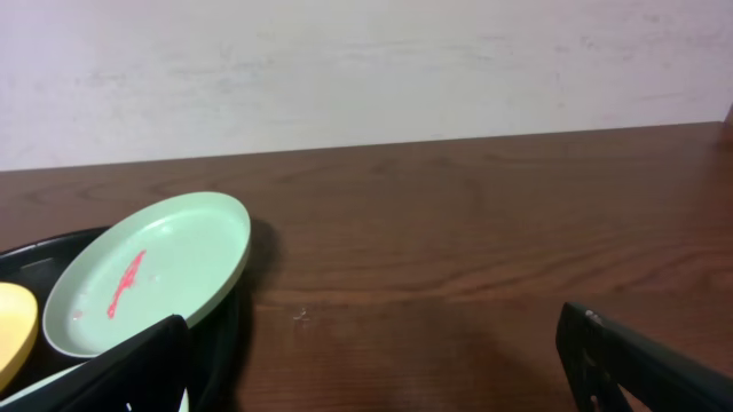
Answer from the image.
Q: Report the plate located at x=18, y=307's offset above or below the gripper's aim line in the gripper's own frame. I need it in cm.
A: 15.5 cm down
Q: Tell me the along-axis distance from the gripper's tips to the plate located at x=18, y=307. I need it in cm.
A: 19.4 cm
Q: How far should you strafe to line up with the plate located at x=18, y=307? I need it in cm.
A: 31.7 cm to the left
